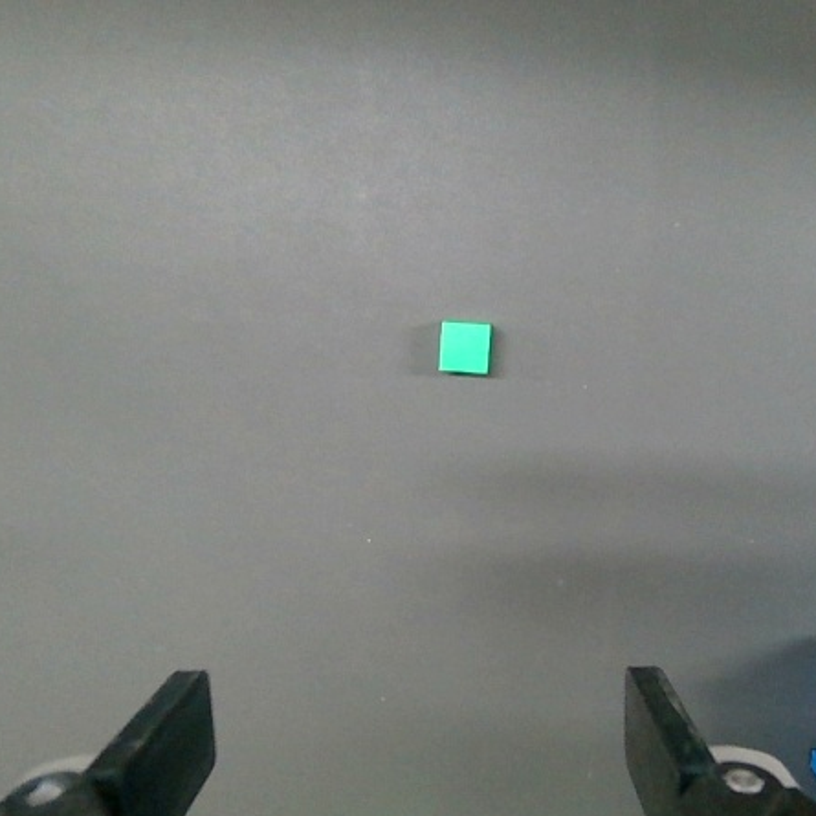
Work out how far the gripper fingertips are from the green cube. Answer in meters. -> roughly 0.375 m
